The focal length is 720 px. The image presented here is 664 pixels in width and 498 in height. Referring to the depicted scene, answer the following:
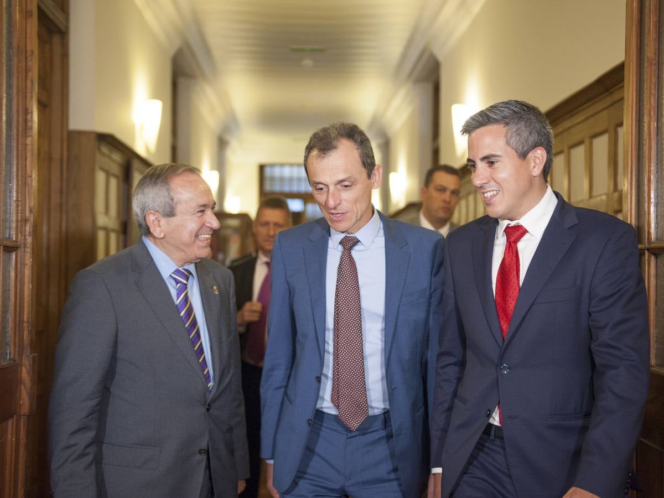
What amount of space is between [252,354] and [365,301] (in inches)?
66.3

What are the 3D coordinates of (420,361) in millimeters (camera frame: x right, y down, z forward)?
(310, 393, 2538)

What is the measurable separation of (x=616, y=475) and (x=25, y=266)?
195 centimetres

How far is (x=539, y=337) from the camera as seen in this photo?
80.6 inches

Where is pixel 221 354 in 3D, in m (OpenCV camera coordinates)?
(-0.41, 0.39, 2.70)

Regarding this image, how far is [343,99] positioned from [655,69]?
11709 mm

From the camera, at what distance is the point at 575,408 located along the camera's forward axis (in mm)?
2045

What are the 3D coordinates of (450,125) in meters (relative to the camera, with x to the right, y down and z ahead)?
(1.47, -1.54, 8.98)

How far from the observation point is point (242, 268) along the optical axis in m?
4.35

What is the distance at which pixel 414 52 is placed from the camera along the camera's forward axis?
10038mm

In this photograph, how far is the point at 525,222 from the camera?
7.17 feet

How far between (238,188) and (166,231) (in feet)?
57.4

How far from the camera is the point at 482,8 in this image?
7405 mm

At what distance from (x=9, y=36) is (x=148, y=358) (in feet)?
3.85

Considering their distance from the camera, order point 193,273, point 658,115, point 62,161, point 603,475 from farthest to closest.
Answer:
point 62,161 > point 193,273 > point 658,115 > point 603,475

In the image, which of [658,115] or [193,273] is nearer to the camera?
[658,115]

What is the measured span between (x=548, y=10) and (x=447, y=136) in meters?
3.75

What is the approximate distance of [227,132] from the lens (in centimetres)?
1679

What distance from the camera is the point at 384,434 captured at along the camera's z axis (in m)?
2.48

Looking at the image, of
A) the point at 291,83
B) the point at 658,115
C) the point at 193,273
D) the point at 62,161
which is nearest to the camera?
the point at 658,115

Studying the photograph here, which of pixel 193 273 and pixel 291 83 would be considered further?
pixel 291 83

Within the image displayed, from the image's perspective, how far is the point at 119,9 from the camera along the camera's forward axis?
22.1 ft

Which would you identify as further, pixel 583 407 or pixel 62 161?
pixel 62 161
